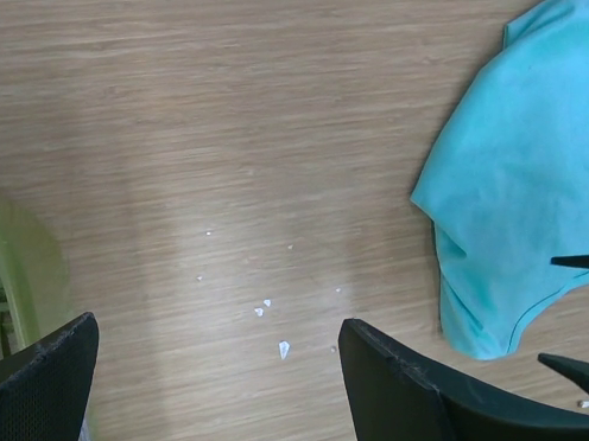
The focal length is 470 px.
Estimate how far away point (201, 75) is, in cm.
36.8
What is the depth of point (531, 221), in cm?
41.8
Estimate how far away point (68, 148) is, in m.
0.355
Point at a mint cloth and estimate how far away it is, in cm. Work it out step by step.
Pixel: (512, 189)
Edge pixels: (511, 23), (511, 352)
Apparent size = 352 − 23 = 329 px
Real size ≈ 30.1 cm
Depth = focal length × real size / apparent size = 470 × 30.1 / 329 = 43.0 cm
